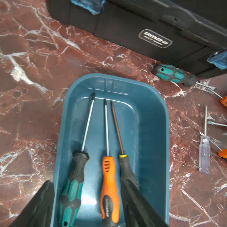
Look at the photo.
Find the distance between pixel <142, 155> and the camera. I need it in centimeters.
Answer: approx. 25.6 centimeters
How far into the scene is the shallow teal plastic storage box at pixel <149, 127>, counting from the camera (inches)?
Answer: approx. 9.8 inches
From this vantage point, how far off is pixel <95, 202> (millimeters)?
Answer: approx. 220 millimeters
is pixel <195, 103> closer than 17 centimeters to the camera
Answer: no
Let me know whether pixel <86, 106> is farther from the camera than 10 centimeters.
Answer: yes
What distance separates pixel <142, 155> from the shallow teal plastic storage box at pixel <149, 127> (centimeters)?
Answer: approx. 5.1 centimeters
